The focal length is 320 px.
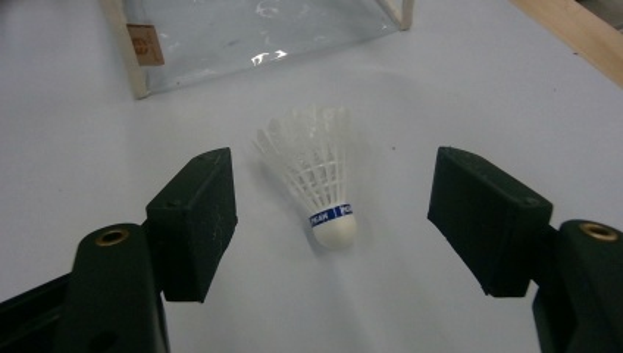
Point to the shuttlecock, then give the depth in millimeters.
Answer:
(319, 183), 186 millimeters

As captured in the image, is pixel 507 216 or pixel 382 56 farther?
pixel 382 56

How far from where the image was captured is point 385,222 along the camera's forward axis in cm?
20.6

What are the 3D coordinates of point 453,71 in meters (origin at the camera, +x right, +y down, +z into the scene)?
(0.122, -0.090, 0.272)

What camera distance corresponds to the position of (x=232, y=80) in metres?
0.27

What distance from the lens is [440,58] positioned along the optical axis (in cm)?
28.0

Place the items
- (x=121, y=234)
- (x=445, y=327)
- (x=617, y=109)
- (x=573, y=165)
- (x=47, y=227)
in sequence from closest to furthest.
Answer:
(x=121, y=234)
(x=445, y=327)
(x=47, y=227)
(x=573, y=165)
(x=617, y=109)

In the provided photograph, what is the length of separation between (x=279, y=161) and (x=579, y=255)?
151mm

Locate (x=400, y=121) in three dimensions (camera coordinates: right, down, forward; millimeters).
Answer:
(69, -42, 246)

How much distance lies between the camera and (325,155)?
18.6 centimetres

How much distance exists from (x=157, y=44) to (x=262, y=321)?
0.20 meters

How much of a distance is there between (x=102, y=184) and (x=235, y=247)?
0.348 ft

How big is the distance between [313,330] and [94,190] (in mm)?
171

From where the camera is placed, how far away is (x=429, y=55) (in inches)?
11.08

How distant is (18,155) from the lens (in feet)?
0.75

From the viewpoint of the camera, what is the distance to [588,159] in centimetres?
23.0

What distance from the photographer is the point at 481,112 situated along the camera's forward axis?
251 mm

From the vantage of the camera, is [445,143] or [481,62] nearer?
[445,143]
